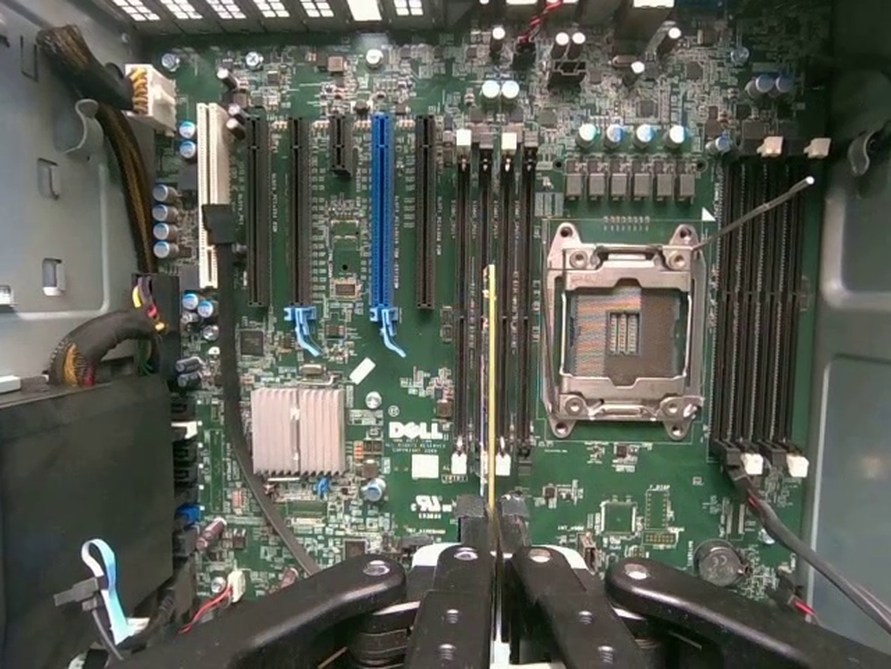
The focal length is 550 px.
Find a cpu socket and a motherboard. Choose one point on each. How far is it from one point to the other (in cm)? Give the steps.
Cpu socket: pixel (623, 303), depth ≈ 26.1 cm
Motherboard: pixel (391, 351), depth ≈ 27.2 cm
Gap across the image ≈ 11.3 cm
Depth gap = 27.2 - 26.1 = 1.1 cm
Distance = √(gap across the image² + depth gap²) = √(11.3² + 1.1²) = 11.4 cm
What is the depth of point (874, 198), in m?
0.231
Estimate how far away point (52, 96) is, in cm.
21.5
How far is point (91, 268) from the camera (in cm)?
23.9
